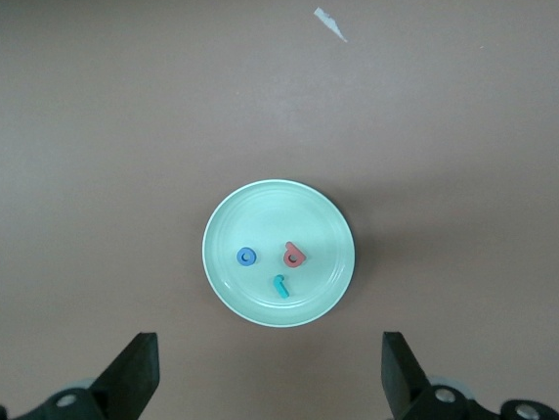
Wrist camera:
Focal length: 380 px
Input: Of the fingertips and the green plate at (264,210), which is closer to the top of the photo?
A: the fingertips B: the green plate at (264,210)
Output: B
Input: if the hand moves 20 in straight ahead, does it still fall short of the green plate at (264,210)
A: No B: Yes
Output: A
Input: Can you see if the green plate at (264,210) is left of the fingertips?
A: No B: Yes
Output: B
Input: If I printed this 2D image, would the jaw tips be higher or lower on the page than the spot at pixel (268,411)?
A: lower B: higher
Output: B
